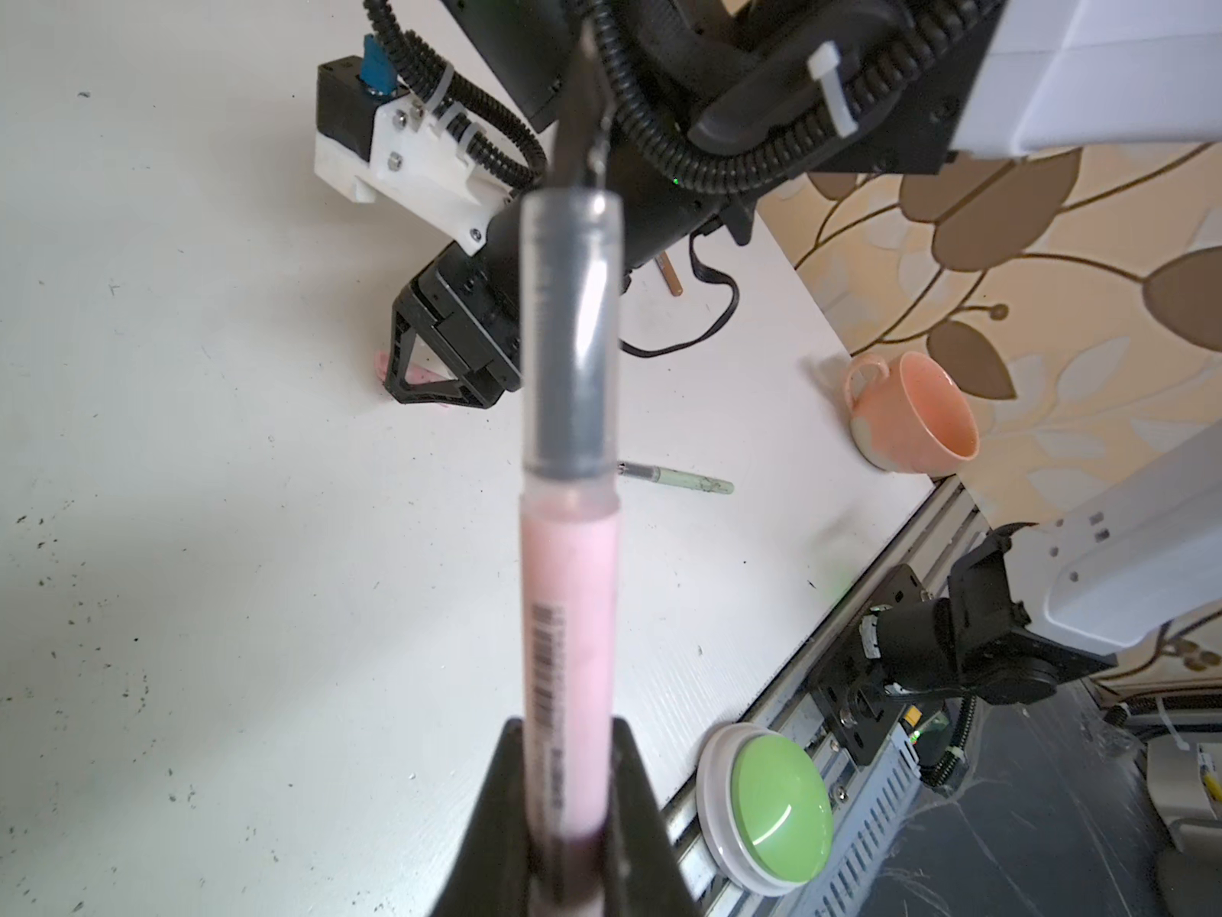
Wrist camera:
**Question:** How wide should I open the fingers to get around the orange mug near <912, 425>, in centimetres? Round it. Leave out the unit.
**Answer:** 13

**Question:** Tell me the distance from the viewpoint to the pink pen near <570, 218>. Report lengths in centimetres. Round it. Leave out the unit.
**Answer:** 5

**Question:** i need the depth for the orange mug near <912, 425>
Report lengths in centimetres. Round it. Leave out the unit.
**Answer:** 49

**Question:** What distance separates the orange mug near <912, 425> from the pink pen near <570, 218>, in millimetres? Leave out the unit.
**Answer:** 557

